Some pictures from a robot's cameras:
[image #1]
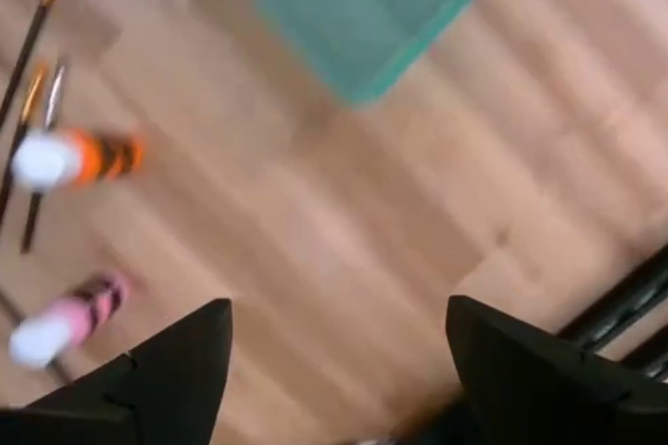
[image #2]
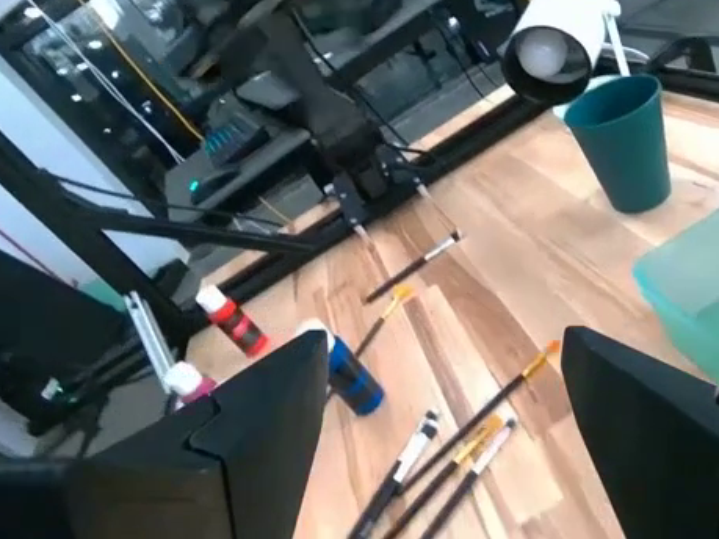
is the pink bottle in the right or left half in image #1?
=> left
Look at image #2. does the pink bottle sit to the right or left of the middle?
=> left
